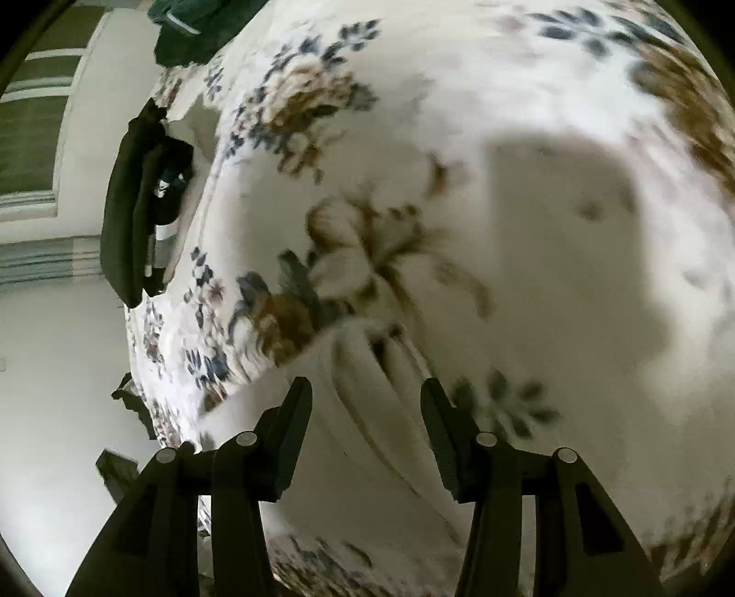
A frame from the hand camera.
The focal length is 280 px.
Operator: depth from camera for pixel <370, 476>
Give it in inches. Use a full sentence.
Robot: The distance from the camera to pixel <370, 476> is 8 inches.
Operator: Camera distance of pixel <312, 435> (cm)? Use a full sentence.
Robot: The estimated depth of pixel <312, 435> from the camera is 22 centimetres.
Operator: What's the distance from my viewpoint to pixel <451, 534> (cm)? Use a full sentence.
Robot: Pixel <451, 534> sits 16 centimetres from the camera.
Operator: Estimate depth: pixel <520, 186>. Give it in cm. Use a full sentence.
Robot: Pixel <520, 186> appears at a camera distance of 12 centimetres.
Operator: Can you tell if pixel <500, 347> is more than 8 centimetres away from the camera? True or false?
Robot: True.
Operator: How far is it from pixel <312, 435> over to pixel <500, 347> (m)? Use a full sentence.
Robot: Pixel <312, 435> and pixel <500, 347> are 0.17 metres apart.
